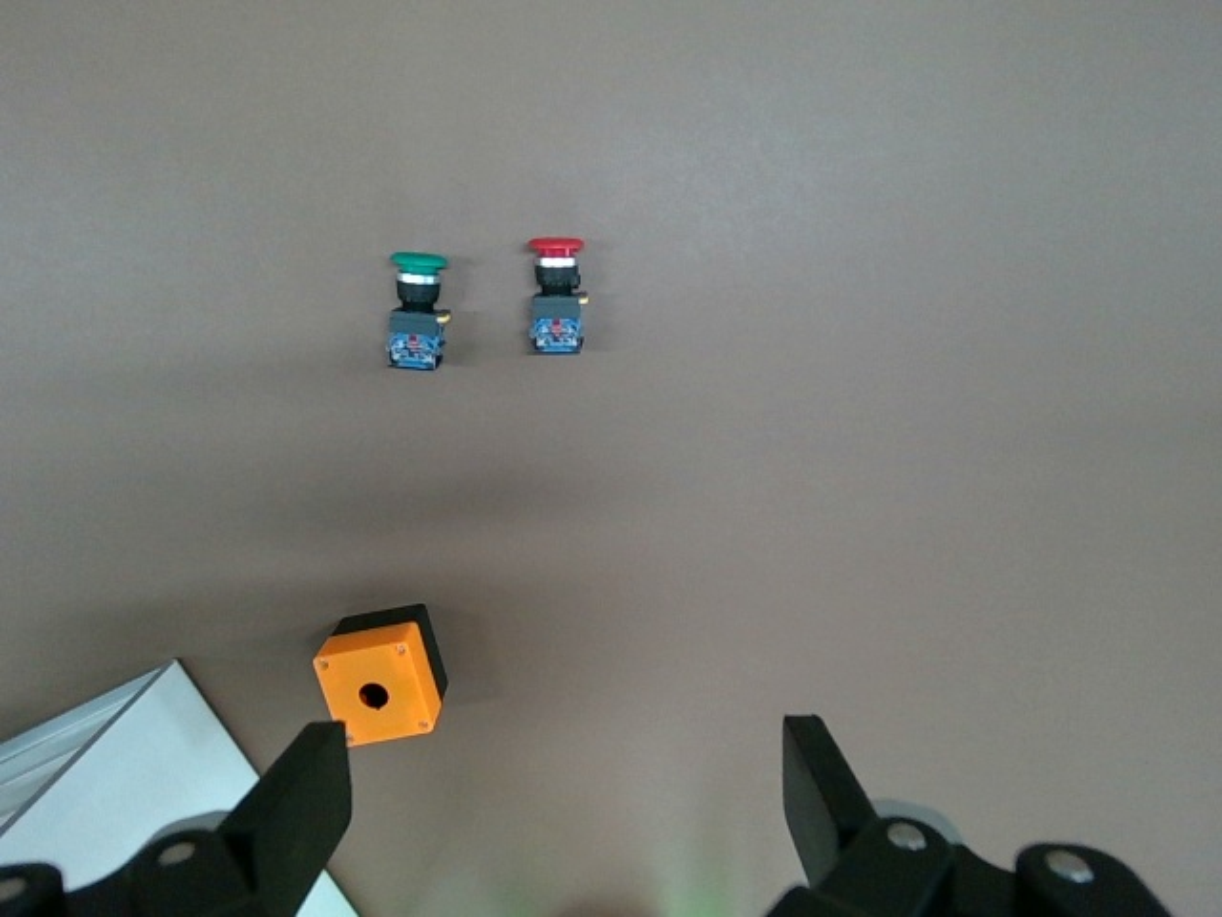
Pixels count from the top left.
[INFO] the orange box width across: 90mm.
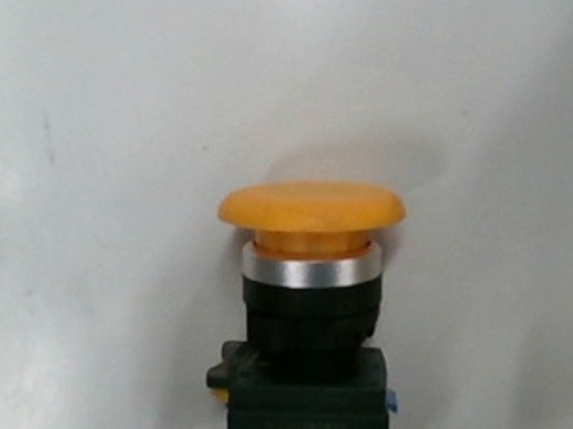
[INFO] the yellow button width across: 17mm.
